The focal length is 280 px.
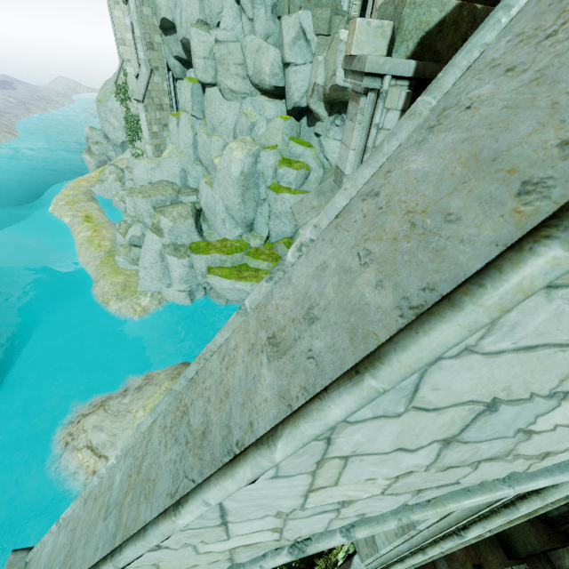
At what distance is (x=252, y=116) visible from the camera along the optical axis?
1595cm

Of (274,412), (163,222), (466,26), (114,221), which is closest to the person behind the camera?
(274,412)

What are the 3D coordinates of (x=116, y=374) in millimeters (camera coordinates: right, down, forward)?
(-7995, 4282, 13500)

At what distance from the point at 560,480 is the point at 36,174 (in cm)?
4909

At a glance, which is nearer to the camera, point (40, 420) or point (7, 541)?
point (7, 541)

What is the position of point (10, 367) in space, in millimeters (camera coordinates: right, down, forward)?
(-14747, 4470, 15297)

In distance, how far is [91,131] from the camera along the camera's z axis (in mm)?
31047

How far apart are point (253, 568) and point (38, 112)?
75.7 metres

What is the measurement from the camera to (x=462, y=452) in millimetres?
1159

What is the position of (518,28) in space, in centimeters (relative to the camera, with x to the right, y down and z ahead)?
(68, -74, 83)

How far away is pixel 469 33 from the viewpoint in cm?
362

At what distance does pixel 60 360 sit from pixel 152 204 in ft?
32.3

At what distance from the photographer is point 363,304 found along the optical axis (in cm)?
87

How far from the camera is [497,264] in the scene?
0.57 meters

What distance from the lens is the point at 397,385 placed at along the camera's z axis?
2.39ft

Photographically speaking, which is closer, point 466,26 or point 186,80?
point 466,26

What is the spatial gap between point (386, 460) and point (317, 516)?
68 cm

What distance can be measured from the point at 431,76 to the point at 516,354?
430cm

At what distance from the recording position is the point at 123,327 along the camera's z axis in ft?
51.7

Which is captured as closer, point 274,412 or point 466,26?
point 274,412

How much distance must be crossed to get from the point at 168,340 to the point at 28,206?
2632 centimetres

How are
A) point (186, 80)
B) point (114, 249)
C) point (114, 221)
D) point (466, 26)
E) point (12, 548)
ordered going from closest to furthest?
point (466, 26), point (12, 548), point (186, 80), point (114, 249), point (114, 221)

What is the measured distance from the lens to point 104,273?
1806 centimetres
